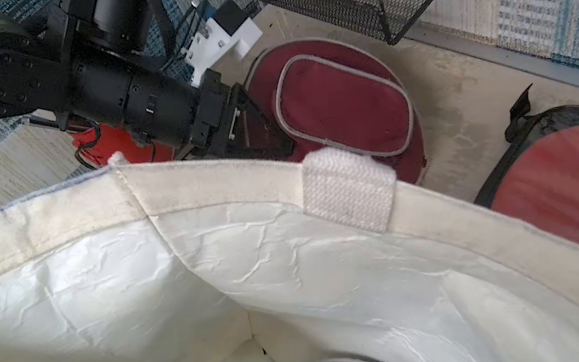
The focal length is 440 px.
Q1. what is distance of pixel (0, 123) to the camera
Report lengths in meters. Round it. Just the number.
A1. 0.66

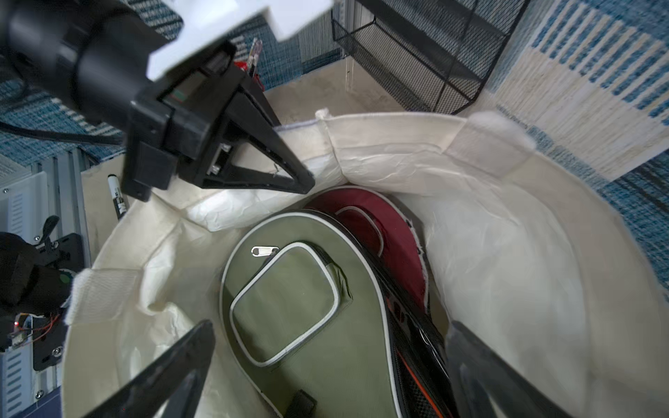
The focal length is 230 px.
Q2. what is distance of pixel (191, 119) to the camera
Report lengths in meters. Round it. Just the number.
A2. 0.11

